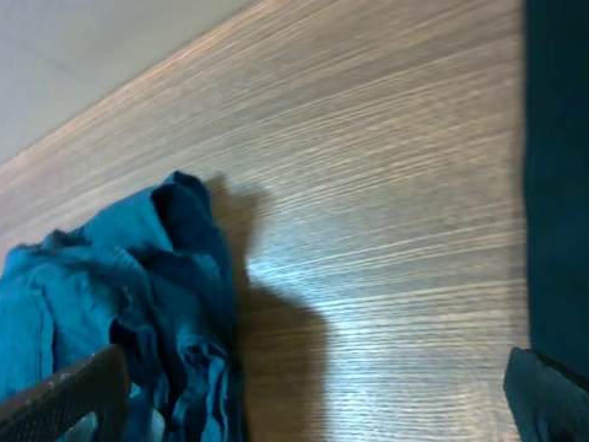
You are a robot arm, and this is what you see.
Tell me the distance from the viewpoint to pixel (276,92). 27.7 centimeters from the camera.
What depth would a depth sensor at the camera report for pixel (172,270)? Looks like 25.1 centimeters.
Which is farther out, pixel (141,25) or pixel (236,391)? Probably pixel (141,25).
Between pixel (238,398) and pixel (431,275), which is further from where the shot was taken? That would be pixel (238,398).
How far does pixel (172,270) sit from pixel (236,391)? Estimated: 8.1 centimeters.
How far is pixel (324,52) from where the picture was taken? Roughly 26.0 centimeters from the viewpoint.
